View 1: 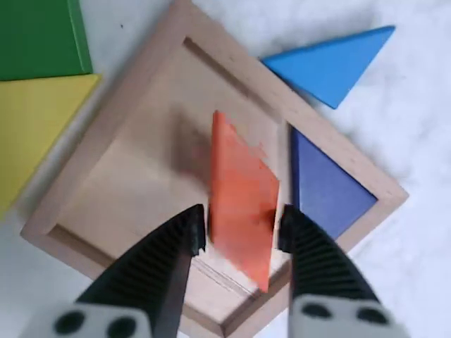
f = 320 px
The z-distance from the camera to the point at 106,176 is 13.8 cm.
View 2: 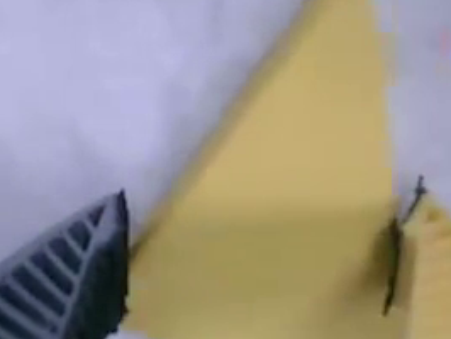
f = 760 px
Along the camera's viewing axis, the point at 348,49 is 11.0 cm out.
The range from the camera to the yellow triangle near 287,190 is 11.7 cm.
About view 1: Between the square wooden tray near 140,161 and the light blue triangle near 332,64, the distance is 8.5 cm.
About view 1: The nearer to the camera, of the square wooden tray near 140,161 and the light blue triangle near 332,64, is the light blue triangle.
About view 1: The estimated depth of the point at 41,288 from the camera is 16.3 cm.
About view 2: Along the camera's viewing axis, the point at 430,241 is 11.4 cm out.
